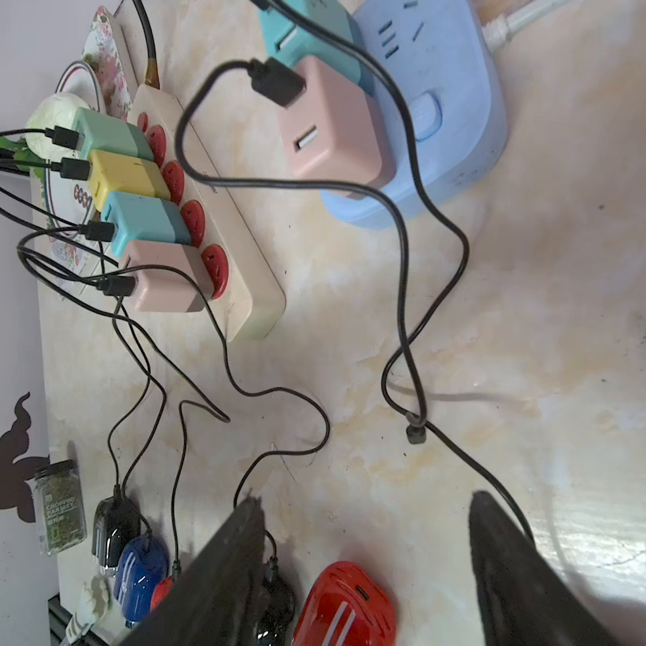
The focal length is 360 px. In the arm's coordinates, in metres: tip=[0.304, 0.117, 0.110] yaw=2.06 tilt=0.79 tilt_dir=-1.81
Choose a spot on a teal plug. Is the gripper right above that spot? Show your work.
Teal plug: pixel (112, 135)
Where the gripper would land: (494, 429)
Gap right in the picture: about -0.266 m
Gap up in the picture: about 0.180 m
Picture right, in the arm's axes = (cos(yaw), sin(yaw)) = (cos(2.06), sin(2.06)) = (-0.470, 0.883)
Picture up, in the arm's axes = (-sin(yaw), cos(yaw)) = (-0.883, -0.470)
Move = gap right * picture right + gap up * picture up = -0.266 * (-0.470, 0.883) + 0.180 * (-0.883, -0.470) = (-0.034, -0.319) m
Goal = tip + move = (0.304, 0.117) + (-0.034, -0.319) = (0.270, -0.202) m
Length of the move = sqrt((-0.034)^2 + (-0.319)^2) = 0.321 m
Lined up (within 0.02 m)? 0.321 >= 0.02, so no
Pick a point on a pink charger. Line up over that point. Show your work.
Pink charger: pixel (331, 124)
Where the gripper would land: (494, 429)
Gap right in the picture: about -0.035 m
Gap up in the picture: about 0.117 m
Picture right, in the arm's axes = (cos(yaw), sin(yaw)) = (cos(2.06), sin(2.06)) = (-0.470, 0.883)
Picture up, in the arm's axes = (-sin(yaw), cos(yaw)) = (-0.883, -0.470)
Move = gap right * picture right + gap up * picture up = -0.035 * (-0.470, 0.883) + 0.117 * (-0.883, -0.470) = (-0.087, -0.086) m
Goal = tip + move = (0.304, 0.117) + (-0.087, -0.086) = (0.217, 0.031) m
Length of the move = sqrt((-0.087)^2 + (-0.086)^2) = 0.122 m
Lined up to begin with (within 0.02 m)? 0.122 >= 0.02, so no
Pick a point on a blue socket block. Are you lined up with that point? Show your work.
Blue socket block: pixel (148, 218)
Where the gripper would land: (494, 429)
Gap right in the picture: about -0.212 m
Gap up in the picture: about 0.113 m
Picture right, in the arm's axes = (cos(yaw), sin(yaw)) = (cos(2.06), sin(2.06)) = (-0.470, 0.883)
Picture up, in the arm's axes = (-sin(yaw), cos(yaw)) = (-0.883, -0.470)
Move = gap right * picture right + gap up * picture up = -0.212 * (-0.470, 0.883) + 0.113 * (-0.883, -0.470) = (0.000, -0.240) m
Goal = tip + move = (0.304, 0.117) + (0.000, -0.240) = (0.304, -0.123) m
Length of the move = sqrt(0.000^2 + (-0.240)^2) = 0.240 m
Lined up (within 0.02 m)? 0.240 >= 0.02, so no
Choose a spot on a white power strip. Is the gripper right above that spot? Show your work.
White power strip: pixel (248, 308)
Where the gripper would land: (494, 429)
Gap right in the picture: about -0.151 m
Gap up in the picture: about 0.057 m
Picture right, in the arm's axes = (cos(yaw), sin(yaw)) = (cos(2.06), sin(2.06)) = (-0.470, 0.883)
Picture up, in the arm's axes = (-sin(yaw), cos(yaw)) = (-0.883, -0.470)
Move = gap right * picture right + gap up * picture up = -0.151 * (-0.470, 0.883) + 0.057 * (-0.883, -0.470) = (0.021, -0.160) m
Goal = tip + move = (0.304, 0.117) + (0.021, -0.160) = (0.325, -0.043) m
Length of the move = sqrt(0.021^2 + (-0.160)^2) = 0.161 m
Lined up (within 0.02 m)? 0.161 >= 0.02, so no
